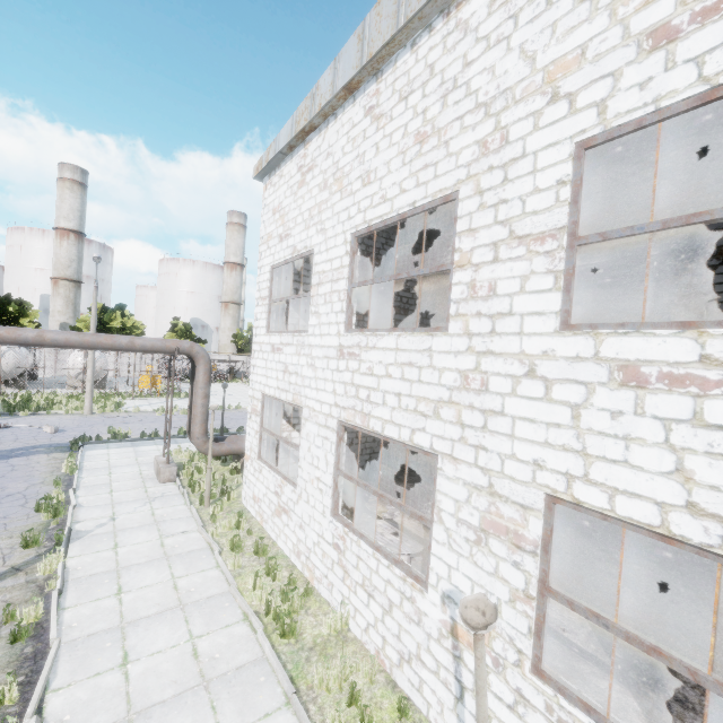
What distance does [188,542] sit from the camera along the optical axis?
963cm

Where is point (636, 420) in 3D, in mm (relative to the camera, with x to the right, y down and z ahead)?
(2656, 573, 3490)

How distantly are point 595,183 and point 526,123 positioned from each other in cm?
960

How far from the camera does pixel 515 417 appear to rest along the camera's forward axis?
4492mm

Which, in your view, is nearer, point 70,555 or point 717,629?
point 717,629

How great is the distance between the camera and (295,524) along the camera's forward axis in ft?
29.9

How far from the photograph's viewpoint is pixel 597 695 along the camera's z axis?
5.54 metres

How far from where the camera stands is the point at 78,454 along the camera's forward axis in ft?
51.2

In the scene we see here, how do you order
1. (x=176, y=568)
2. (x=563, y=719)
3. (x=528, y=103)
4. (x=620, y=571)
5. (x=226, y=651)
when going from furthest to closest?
(x=620, y=571) > (x=176, y=568) > (x=226, y=651) > (x=528, y=103) > (x=563, y=719)

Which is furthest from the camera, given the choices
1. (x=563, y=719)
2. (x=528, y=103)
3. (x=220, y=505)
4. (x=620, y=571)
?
(x=220, y=505)

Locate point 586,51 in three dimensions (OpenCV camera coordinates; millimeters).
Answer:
(2511, -3455, 4027)

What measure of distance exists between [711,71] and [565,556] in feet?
33.9

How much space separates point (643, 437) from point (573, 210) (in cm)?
254

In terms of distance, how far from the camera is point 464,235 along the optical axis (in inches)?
207

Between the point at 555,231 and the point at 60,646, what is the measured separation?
9.95 metres

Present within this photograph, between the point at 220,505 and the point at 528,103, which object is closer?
the point at 528,103

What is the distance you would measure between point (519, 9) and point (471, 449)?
5.85 m

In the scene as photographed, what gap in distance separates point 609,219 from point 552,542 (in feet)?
39.5

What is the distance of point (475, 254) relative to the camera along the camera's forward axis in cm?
511

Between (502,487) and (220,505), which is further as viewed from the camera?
(220,505)

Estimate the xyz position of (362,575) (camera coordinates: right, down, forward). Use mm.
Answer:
(11, 4037, 6816)

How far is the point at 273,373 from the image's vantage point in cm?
1067

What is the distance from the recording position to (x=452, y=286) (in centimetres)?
541
